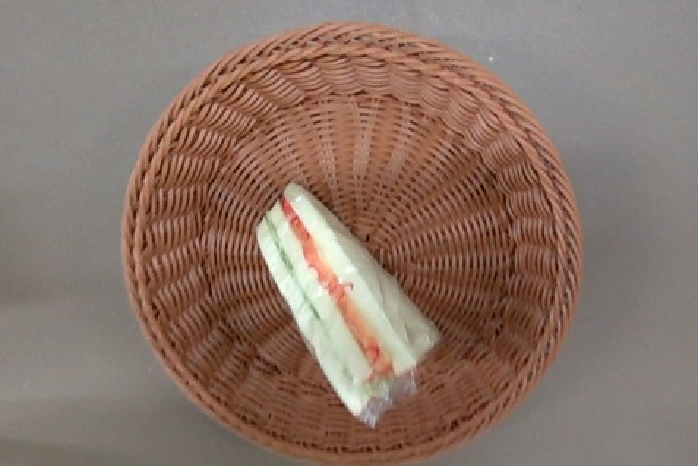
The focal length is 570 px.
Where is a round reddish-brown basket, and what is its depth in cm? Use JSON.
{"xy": [515, 242], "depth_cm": 39.3}
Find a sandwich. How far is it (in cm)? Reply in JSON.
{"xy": [347, 305], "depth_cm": 32.5}
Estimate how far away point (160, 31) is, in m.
0.360
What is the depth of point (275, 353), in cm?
42.9
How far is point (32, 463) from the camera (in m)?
0.482
